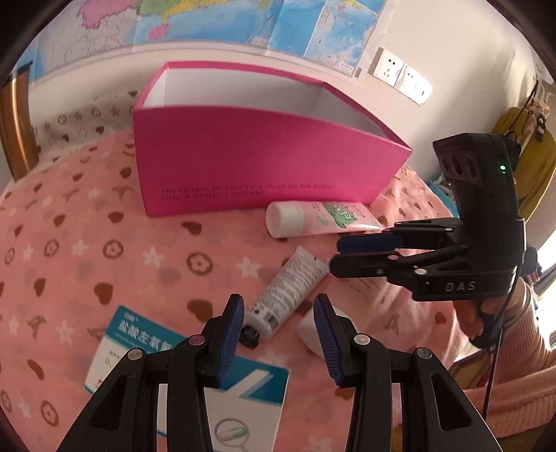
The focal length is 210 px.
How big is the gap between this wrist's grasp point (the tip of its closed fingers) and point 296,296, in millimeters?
23

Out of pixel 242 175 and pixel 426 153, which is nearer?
pixel 242 175

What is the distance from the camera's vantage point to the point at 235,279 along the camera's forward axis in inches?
6.44

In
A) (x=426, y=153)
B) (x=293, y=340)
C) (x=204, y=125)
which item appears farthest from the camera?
(x=426, y=153)

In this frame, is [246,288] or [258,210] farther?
[258,210]

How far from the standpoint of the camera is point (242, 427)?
8.5 centimetres

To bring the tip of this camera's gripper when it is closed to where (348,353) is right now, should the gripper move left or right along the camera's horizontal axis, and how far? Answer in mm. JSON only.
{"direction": "right", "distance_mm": 27}

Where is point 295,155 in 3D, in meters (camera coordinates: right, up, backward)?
(0.015, 0.077, -0.174)

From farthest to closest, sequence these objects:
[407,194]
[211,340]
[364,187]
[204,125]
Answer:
[407,194] → [364,187] → [204,125] → [211,340]

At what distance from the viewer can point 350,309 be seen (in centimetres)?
17.4

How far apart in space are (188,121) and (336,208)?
161mm

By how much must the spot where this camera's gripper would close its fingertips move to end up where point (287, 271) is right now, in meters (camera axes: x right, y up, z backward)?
(0.007, 0.014, -0.035)

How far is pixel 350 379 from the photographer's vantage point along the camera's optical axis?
6.2 cm

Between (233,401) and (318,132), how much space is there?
0.655ft

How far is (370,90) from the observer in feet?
1.28

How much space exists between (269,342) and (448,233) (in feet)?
0.57

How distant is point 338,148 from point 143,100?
0.583ft

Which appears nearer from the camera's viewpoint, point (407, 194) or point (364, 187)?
point (364, 187)

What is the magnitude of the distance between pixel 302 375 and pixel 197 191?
0.549 ft

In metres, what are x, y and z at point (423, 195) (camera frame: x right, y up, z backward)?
(0.326, 0.111, -0.393)

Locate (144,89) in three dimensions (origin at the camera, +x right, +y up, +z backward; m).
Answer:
(-0.116, 0.134, -0.120)

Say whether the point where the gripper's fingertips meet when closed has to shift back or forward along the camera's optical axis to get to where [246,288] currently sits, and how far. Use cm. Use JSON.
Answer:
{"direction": "forward", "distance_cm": 3.1}

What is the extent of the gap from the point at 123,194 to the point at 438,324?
14.82 inches

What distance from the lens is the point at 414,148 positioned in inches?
23.23

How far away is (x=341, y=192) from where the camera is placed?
24.3 centimetres

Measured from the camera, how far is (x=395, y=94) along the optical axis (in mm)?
406

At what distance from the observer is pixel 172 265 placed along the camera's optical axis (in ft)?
0.50
